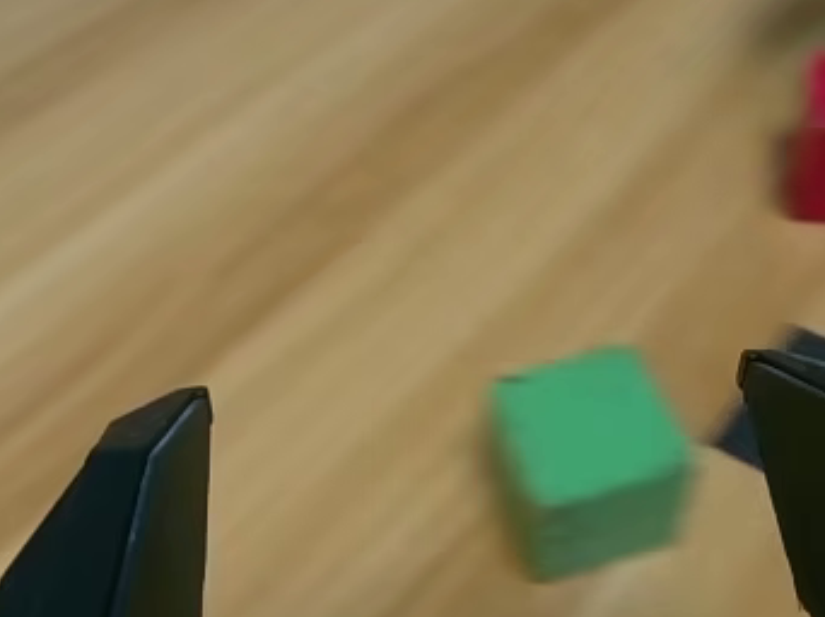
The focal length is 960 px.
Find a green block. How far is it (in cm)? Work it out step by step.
Location: (594, 454)
Edge pixels: (567, 361), (624, 555)
Size in the image = sqrt((624 - 567)^2 + (555 - 361)^2) = 202 px
Real size ≈ 5.1 cm
Depth = focal length * real size / size in the image = 960 * 5.1 / 202 = 24.2 cm
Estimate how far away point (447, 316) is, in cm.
31.0
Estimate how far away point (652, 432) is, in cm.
22.8
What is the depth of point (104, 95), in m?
0.407
